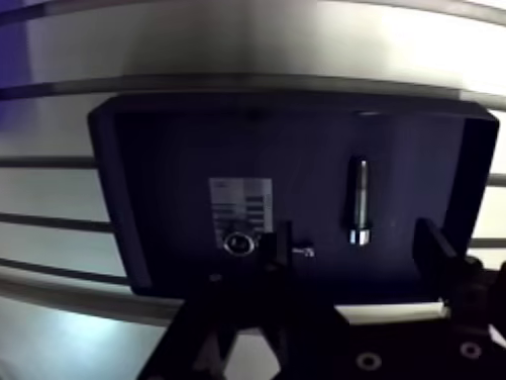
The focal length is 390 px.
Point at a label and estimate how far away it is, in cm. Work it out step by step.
Location: (240, 194)
Opposite edges: (212, 212), (271, 211)
Size in pixels = sqrt((271 - 212)^2 + (212 - 211)^2) = 59 px
Actual size: about 3.6 cm
Depth = focal length * actual size / size in pixels = 390 * 3.6 / 59 = 23.8 cm
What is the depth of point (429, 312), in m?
0.280
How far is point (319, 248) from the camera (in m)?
0.240
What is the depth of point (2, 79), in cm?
19.5
